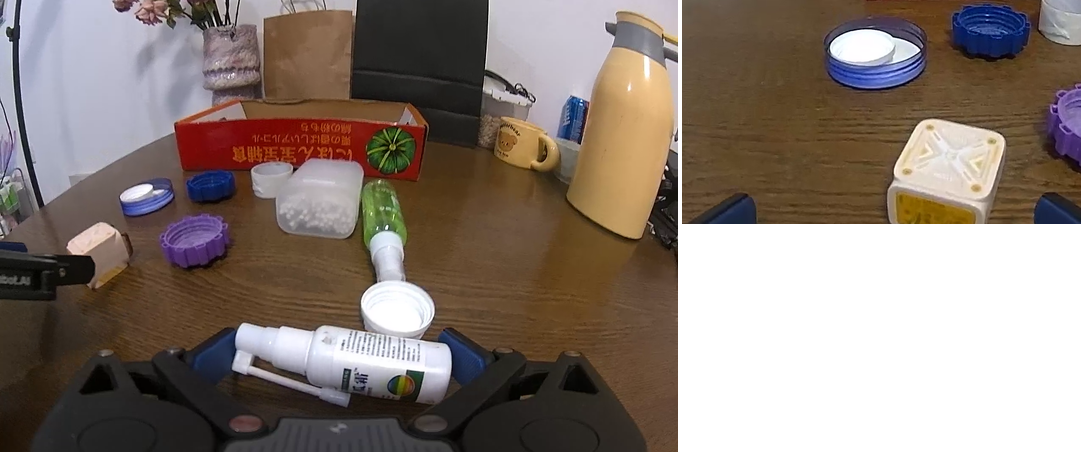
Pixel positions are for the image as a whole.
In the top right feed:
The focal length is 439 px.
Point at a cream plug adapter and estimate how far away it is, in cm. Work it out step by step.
Location: (946, 182)
Opposite edges: (893, 170), (994, 197)
Size in the image = sqrt((994 - 893)**2 + (197 - 170)**2) = 105 px
Physical size ~ 4.1 cm
Distance from the camera = focal length * physical size / size in the image = 439 * 4.1 / 105 = 17.1 cm
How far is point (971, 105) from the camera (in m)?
0.258
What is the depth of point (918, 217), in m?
0.171
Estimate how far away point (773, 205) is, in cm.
20.0
